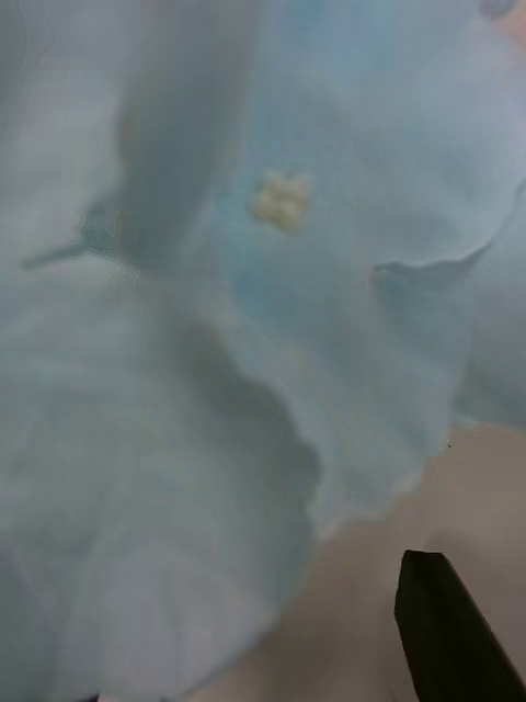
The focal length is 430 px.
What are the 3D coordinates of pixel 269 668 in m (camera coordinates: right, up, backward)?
(0.002, -0.088, -0.118)

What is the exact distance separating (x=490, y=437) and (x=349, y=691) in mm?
78

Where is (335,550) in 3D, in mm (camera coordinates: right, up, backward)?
(22, -58, -125)

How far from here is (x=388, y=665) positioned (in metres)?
0.113

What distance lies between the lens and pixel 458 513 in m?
0.115

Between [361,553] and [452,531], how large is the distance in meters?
0.025

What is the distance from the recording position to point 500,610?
0.361ft

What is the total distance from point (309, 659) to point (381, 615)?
23 mm

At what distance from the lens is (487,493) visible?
0.378 feet

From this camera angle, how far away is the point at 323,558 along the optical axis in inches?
4.95

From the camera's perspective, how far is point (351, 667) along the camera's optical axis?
0.376 ft

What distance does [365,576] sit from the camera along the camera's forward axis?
0.119 metres

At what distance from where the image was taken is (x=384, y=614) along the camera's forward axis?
4.57 inches

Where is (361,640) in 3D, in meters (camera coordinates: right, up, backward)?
(0.027, -0.079, -0.116)

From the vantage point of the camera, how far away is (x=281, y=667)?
0.385 feet
